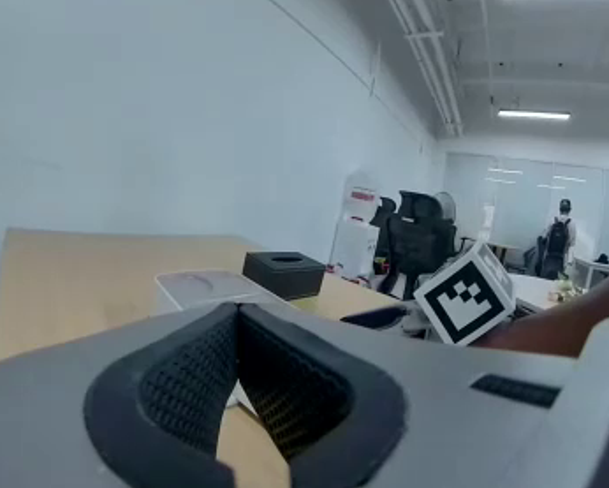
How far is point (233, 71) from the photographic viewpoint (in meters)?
1.060

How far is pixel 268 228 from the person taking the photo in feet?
5.257

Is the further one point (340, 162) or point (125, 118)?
point (340, 162)

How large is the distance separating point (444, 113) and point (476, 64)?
1124 mm

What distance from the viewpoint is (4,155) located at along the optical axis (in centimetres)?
45.7

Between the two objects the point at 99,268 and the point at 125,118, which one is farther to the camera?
the point at 125,118

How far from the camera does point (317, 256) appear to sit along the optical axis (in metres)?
2.191

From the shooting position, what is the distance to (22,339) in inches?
10.08

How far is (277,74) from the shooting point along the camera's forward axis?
51.30 inches

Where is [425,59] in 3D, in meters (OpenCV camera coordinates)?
(1.421, -1.875, 2.417)

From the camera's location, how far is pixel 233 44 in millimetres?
1007

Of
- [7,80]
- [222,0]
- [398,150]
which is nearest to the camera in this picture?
[7,80]

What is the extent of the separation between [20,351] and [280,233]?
4.959ft

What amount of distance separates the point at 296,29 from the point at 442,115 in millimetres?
3579

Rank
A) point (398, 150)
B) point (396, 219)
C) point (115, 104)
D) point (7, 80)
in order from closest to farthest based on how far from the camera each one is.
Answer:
1. point (7, 80)
2. point (115, 104)
3. point (396, 219)
4. point (398, 150)

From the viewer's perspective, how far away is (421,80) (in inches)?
144.26

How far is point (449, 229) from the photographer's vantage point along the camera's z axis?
1542 millimetres

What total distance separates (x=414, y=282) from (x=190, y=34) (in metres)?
1.800

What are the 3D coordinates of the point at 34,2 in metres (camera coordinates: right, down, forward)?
(-0.821, -0.720, 0.321)

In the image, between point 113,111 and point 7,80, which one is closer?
point 7,80

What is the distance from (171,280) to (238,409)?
24.7cm

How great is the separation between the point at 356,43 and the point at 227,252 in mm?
2137

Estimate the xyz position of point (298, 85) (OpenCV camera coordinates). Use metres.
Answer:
(-0.001, -0.972, 1.469)
